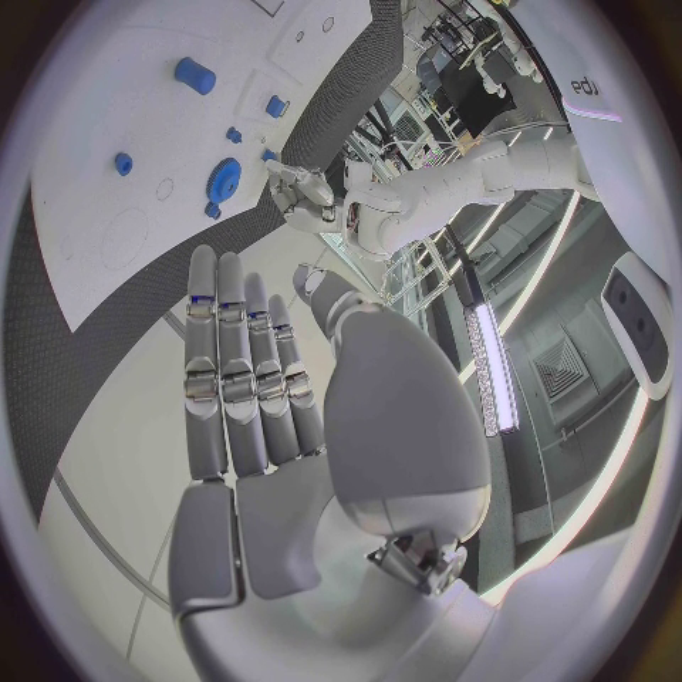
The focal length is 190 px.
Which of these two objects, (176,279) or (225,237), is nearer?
(176,279)

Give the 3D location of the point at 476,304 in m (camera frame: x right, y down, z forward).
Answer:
(0.518, -0.109, 0.584)

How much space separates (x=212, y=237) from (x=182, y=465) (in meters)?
1.135

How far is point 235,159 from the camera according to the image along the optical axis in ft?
0.700

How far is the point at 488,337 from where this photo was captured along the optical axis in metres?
0.531

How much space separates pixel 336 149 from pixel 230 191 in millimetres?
484

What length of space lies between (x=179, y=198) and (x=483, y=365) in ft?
2.660

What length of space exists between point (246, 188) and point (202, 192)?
0.402 feet

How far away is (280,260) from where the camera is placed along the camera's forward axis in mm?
1306

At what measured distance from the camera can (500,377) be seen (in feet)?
1.546

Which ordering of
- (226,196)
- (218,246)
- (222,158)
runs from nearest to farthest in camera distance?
(222,158), (226,196), (218,246)

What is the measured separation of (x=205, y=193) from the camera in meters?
0.214

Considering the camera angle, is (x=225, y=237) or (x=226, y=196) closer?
(x=226, y=196)

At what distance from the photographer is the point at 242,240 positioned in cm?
47.6

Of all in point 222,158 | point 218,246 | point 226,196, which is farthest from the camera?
point 218,246

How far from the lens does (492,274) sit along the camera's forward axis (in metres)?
2.573

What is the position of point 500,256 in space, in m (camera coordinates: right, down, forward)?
(2.858, -1.182, 2.447)

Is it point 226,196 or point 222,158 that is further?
point 226,196

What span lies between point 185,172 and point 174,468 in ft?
4.057

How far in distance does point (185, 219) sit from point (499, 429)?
2.754 ft

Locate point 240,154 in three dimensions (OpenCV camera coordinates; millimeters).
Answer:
(-145, -232, 221)

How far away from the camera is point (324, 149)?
0.480 meters

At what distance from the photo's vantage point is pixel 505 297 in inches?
82.69
